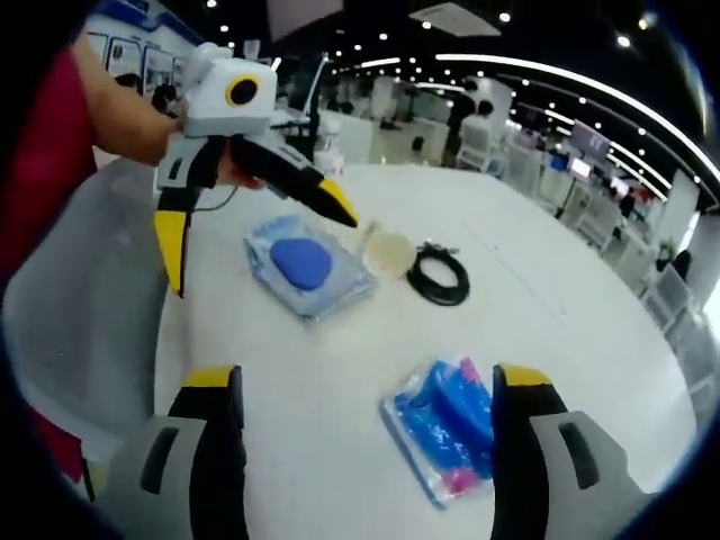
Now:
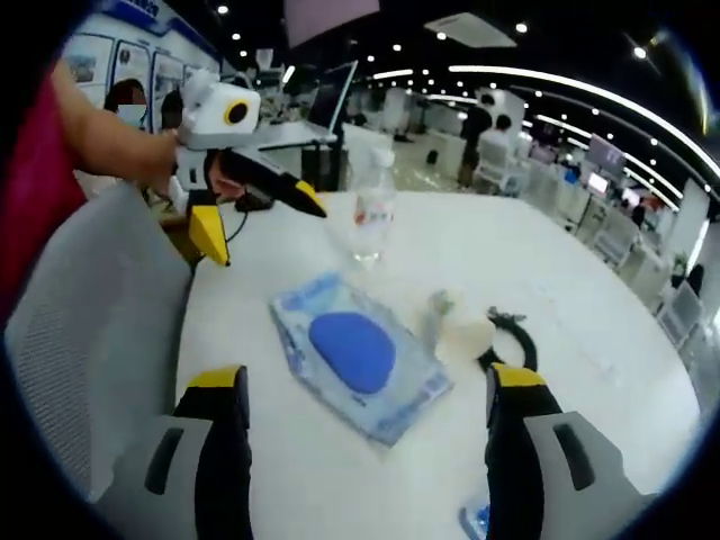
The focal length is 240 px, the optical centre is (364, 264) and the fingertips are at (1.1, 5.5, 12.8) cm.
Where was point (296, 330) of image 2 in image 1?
[260, 249]
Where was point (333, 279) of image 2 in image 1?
[293, 217]
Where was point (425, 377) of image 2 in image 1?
[353, 280]
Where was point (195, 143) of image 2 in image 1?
[192, 129]
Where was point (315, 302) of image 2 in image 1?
[277, 232]
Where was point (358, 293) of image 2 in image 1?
[311, 227]
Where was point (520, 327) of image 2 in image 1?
[453, 259]
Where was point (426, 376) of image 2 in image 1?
[354, 279]
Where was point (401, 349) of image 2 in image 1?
[337, 261]
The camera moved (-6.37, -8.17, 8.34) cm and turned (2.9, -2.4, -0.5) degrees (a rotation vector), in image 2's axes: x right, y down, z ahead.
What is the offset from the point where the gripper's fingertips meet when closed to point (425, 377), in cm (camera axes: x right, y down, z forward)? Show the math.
Same point in image 1: (353, 280)
Lens distortion: too large to triangulate
Estimated depth ≈ 22.1 cm
Right of the camera ≈ 6.3 cm
Down from the camera ≈ 11.6 cm
Offset = (right, down, depth) - fingertips = (6.3, 11.6, 22.1) - (1.1, 5.5, 12.8) = (5.2, 6.1, 9.3) cm
Between the fingers? no
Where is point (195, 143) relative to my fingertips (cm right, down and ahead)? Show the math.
Same point in image 1: (192, 129)
Lens distortion: too large to triangulate
Estimated depth ≈ 15.6 cm
Right of the camera ≈ -15.5 cm
Down from the camera ≈ -11.1 cm
Offset = (right, down, depth) - fingertips = (-15.5, -11.1, 15.6) - (1.1, 5.5, 12.8) = (-16.6, -16.6, 2.8) cm
Between the fingers? no
